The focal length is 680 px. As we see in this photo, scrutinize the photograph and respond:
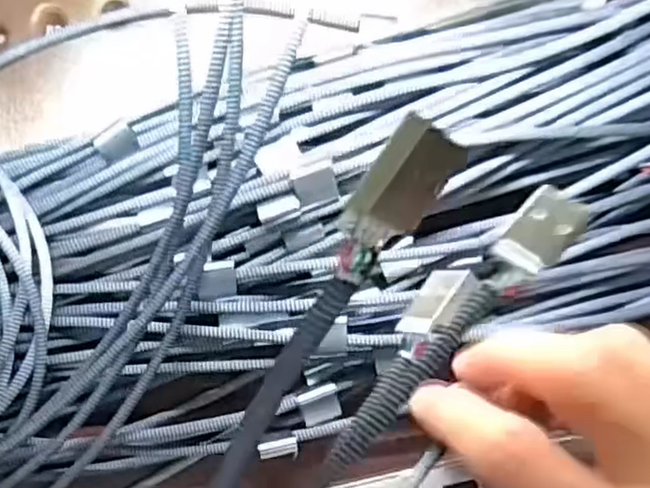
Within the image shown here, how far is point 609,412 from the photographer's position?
0.174 metres

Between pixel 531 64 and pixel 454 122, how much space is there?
32 mm

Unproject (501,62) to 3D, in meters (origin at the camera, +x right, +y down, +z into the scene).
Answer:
(0.057, -0.058, 0.264)

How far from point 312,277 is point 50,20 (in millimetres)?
153

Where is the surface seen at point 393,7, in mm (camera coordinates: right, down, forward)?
(23, -89, 301)

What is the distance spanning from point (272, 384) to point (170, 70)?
0.132 metres

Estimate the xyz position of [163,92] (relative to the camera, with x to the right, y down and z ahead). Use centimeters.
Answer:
(-6.6, -5.8, 28.1)

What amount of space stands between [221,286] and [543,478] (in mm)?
125

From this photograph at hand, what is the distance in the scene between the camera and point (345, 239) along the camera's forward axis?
0.255 meters

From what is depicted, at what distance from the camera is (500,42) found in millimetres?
271

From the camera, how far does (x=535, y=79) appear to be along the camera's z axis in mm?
261

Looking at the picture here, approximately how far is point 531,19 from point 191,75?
0.126 metres

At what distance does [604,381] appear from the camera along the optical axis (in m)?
0.178

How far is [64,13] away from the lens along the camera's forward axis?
0.943ft

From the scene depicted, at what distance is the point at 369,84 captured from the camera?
0.265 metres

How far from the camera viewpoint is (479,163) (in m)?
0.258

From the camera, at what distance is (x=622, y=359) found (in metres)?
0.184

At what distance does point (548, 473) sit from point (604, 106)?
13.9 cm
